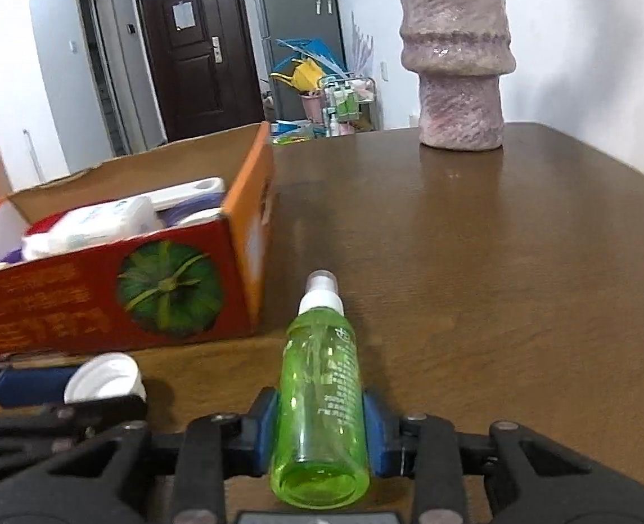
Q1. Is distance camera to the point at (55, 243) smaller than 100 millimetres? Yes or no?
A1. no

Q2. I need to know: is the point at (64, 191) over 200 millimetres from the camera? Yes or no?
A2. yes

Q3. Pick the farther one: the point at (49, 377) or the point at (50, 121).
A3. the point at (50, 121)

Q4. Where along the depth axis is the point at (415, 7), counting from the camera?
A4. approx. 385 millimetres

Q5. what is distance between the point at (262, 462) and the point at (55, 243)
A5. approx. 290 millimetres

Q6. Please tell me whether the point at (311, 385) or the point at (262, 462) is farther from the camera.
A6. the point at (311, 385)

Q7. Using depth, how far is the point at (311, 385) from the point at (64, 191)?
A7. approx. 394 millimetres

